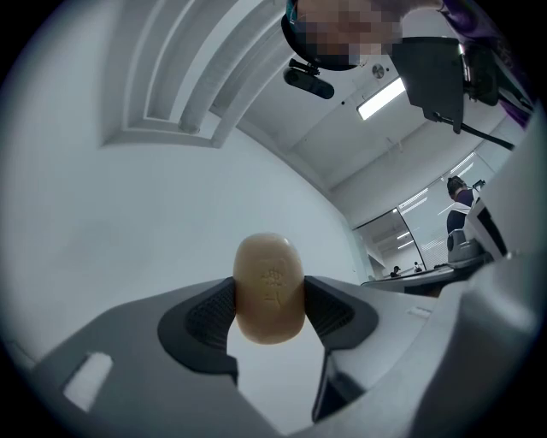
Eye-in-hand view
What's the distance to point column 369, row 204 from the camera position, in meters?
2.302
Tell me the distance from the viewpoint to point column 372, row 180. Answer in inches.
94.1
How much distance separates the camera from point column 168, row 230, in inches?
15.4
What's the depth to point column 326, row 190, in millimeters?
2869
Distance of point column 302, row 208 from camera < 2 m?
yes
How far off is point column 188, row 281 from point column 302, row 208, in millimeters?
1014
